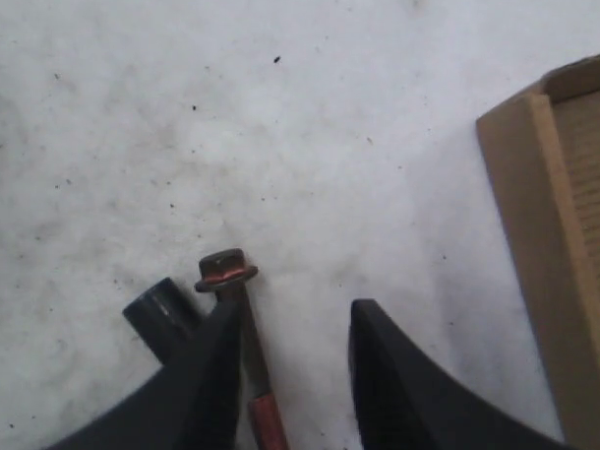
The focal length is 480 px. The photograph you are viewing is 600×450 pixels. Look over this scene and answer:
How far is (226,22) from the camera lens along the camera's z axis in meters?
0.16

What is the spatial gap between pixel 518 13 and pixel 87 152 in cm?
15.8

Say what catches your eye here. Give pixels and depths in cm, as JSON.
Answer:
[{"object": "sleeve", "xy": [161, 317], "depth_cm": 14.9}, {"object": "bolt", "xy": [263, 420], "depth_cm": 15.9}, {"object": "cardboard box", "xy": [535, 242], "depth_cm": 14.9}, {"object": "cloth", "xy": [180, 104], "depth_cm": 16.3}]

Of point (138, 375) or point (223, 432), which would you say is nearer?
point (223, 432)

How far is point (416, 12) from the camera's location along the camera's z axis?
6.56 inches

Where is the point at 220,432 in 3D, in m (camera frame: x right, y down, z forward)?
(-0.014, 0.038, 0.090)

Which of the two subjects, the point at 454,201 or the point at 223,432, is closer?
the point at 223,432

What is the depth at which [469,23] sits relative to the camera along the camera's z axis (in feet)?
0.55

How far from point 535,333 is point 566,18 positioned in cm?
11.2

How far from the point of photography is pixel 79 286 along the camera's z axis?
163mm

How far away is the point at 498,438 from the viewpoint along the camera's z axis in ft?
0.22

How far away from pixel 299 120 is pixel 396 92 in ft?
0.12

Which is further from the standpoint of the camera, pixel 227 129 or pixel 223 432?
pixel 227 129

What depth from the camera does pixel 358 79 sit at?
6.54 inches

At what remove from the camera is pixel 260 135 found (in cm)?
16.5

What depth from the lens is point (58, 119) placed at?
0.527 feet

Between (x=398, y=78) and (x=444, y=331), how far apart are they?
3.54 inches

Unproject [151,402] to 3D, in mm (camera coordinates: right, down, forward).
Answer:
(-22, 27, 74)
